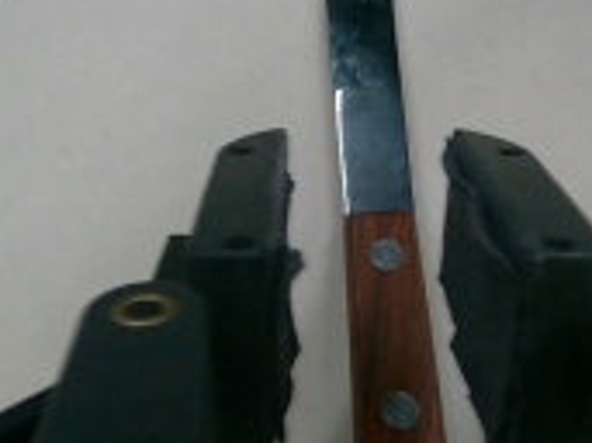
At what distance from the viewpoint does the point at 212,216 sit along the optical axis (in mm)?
89

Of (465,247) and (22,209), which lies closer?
(465,247)

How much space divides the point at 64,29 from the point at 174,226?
0.197ft

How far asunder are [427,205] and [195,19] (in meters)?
0.072

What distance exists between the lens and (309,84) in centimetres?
16.3

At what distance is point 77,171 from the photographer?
155mm

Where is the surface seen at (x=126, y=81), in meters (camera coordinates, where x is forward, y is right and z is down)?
(0.166, -0.037, -0.031)

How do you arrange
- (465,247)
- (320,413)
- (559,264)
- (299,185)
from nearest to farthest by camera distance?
(559,264), (465,247), (320,413), (299,185)

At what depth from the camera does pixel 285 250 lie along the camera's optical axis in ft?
0.296

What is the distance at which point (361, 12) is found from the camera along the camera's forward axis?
16.7cm

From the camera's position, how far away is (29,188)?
0.505 feet

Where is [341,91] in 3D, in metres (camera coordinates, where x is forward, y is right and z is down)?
(0.155, 0.009, -0.027)

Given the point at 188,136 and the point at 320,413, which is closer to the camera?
the point at 320,413

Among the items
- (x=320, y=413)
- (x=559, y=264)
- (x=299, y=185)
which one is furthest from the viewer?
(x=299, y=185)

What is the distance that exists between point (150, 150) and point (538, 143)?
8.0cm

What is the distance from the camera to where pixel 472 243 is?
0.094m

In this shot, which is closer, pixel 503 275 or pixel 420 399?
pixel 503 275

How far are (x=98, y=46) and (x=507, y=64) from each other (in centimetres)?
9.1

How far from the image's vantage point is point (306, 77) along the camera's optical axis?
0.163 m

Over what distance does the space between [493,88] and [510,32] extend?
1.6 cm

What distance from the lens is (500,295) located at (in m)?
0.084

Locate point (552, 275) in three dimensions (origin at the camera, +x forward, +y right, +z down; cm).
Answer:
(7.7, 2.6, 0.6)
